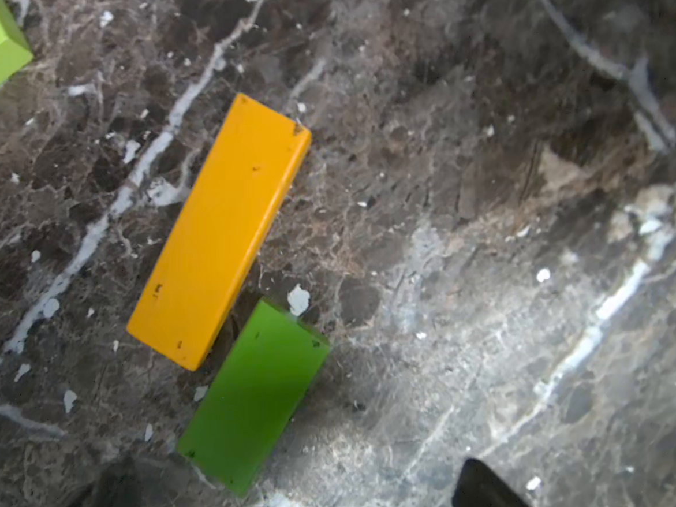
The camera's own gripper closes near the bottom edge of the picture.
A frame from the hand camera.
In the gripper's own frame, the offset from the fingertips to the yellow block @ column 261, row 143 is 0.010 meters to the left, 0.060 meters up and 0.076 meters forward.
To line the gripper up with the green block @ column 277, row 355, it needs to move 0.004 meters to the left.
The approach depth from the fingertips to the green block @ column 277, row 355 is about 0.044 meters.
